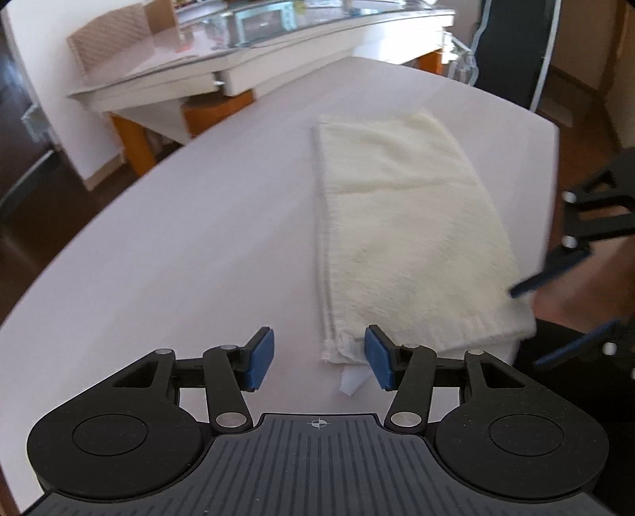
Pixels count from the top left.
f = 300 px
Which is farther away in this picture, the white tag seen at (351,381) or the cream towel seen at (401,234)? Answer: The cream towel
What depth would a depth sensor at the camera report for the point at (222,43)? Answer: 0.314 metres
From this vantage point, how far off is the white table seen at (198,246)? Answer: 0.227 metres
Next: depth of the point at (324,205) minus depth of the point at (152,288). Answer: 0.033 metres
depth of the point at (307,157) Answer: 0.282 metres
